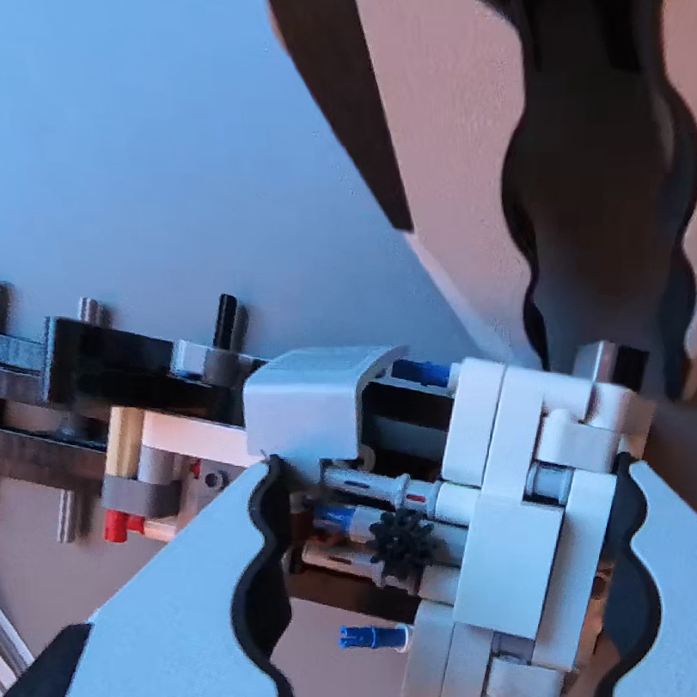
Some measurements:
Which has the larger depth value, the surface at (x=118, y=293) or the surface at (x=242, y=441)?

the surface at (x=118, y=293)

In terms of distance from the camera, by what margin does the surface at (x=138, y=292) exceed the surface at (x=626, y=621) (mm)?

The gap is 127 millimetres.

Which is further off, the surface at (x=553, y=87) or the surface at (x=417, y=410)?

The surface at (x=553, y=87) lies farther out.

